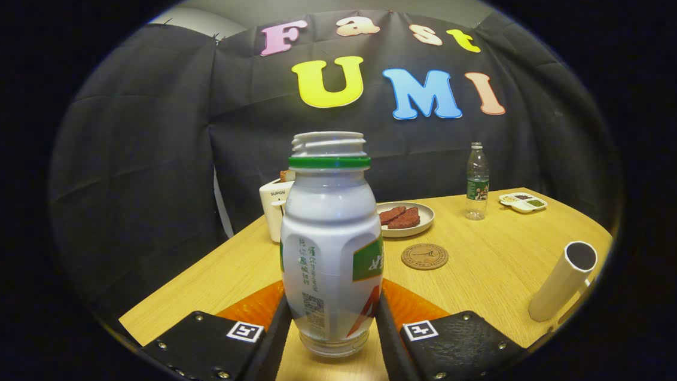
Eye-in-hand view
How much is the distance from the round brown coaster at (424, 256) to the white juice bottle at (331, 241)? In millimeters, please.
approx. 292 millimetres
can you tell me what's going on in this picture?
a gripper is around a white bottle at a wooden table with a few dishes and other items on it, in front of a black curtain with colorful letters.
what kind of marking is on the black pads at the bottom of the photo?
each one has a square black and white tag marker on it.
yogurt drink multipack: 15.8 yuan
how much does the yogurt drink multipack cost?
15.8 yuan
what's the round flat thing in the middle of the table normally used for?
it's a coaster, used for resting a cup or drink on so the table stays clean.
